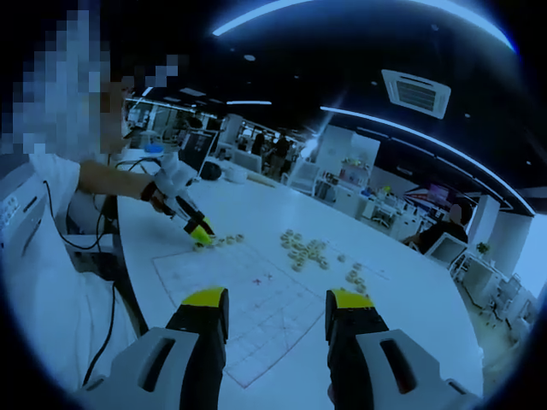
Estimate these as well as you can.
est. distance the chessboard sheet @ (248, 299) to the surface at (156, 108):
642 cm
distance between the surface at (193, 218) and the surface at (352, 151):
437 cm
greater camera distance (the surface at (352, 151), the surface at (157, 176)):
The surface at (352, 151)
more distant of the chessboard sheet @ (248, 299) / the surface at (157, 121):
The surface at (157, 121)
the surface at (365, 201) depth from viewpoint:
340 cm
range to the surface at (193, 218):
36 cm
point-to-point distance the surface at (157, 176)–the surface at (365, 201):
372 cm
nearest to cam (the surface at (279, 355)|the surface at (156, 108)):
The surface at (279, 355)
